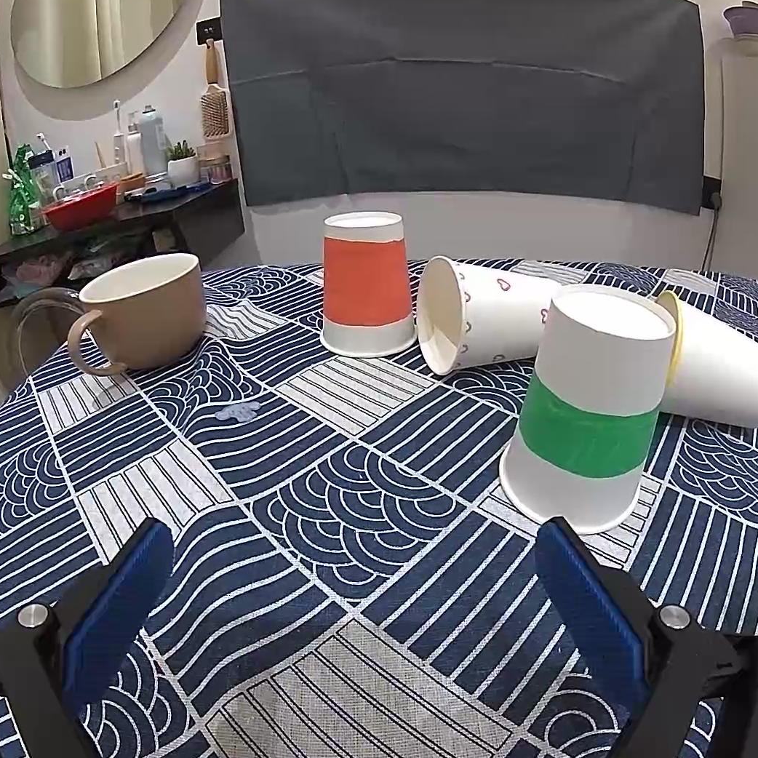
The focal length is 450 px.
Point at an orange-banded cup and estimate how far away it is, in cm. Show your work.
Pixel: (365, 284)
Edges: (323, 287), (408, 282)
Size in the image = √((408 − 323)² + (287 − 282)²) = 85 px
True size ≈ 5.9 cm
Distance from the camera = focal length × true size / size in the image = 450 × 5.9 / 85 = 31.2 cm
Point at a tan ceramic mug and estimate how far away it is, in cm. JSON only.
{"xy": [145, 312], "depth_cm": 28.3}
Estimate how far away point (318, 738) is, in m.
0.113
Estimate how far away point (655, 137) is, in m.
0.756
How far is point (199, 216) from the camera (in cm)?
77.9
